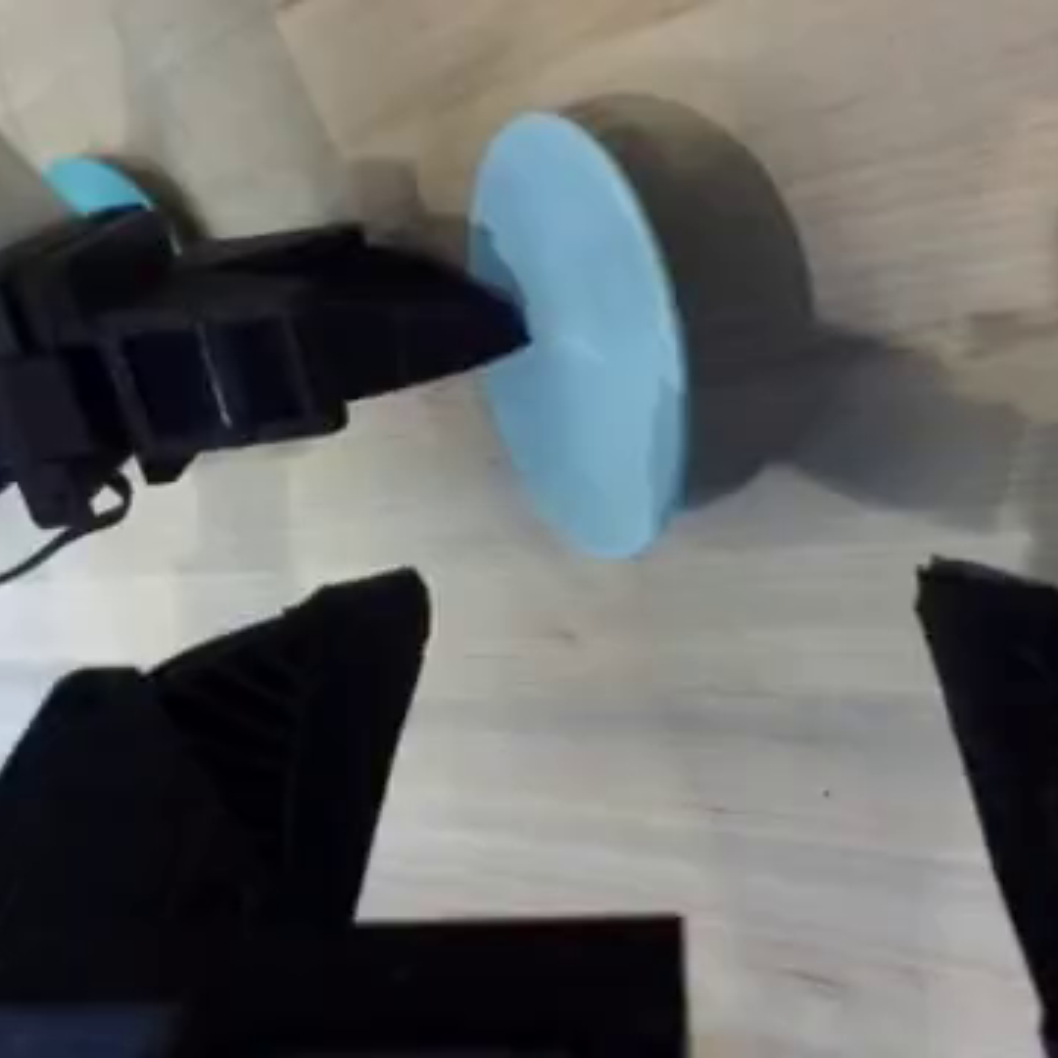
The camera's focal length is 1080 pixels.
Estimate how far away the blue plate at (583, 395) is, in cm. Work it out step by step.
Physical span ≈ 11.2 cm
Edges: (559, 118), (602, 557)
Span in the image = √((602 − 559)² + (557 − 118)²) = 441 px
Distance = focal length × physical span ÷ span in the image = 1080 × 11.2 ÷ 441 = 27.4 cm
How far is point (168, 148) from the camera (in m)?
0.378
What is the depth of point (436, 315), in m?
0.285
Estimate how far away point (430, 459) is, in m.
0.363
